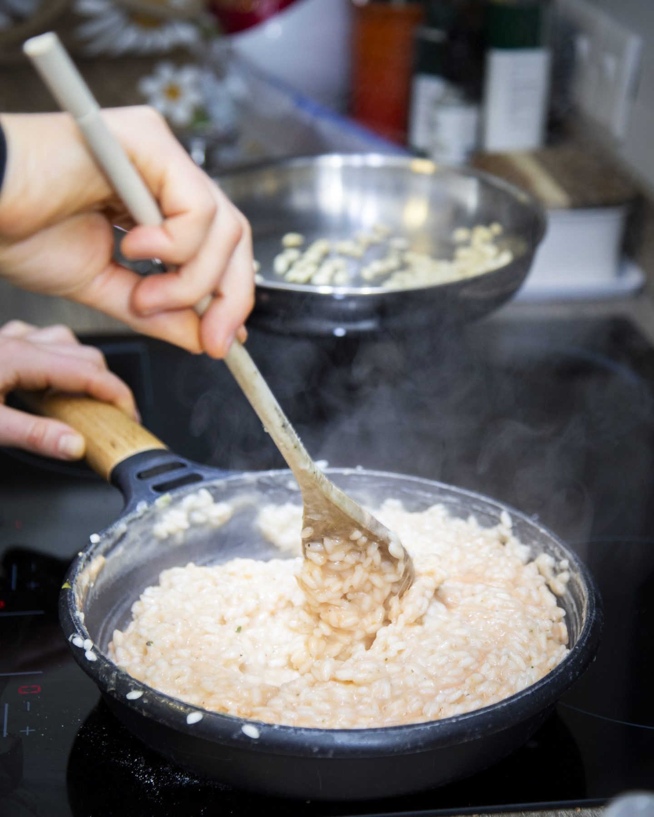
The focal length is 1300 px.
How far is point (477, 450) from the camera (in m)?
0.927
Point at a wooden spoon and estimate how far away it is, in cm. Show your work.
Position in the image: (240, 363)
Edge pixels: (35, 40), (395, 592)
Size in pixels = √((395 − 35)² + (592 − 40)²) = 659 px
Real size ≈ 32.8 cm
Distance from the camera = focal length × real size ÷ size in pixels = 1300 × 32.8 ÷ 659 = 64.7 cm
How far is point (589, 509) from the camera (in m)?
0.859
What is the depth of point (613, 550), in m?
0.816
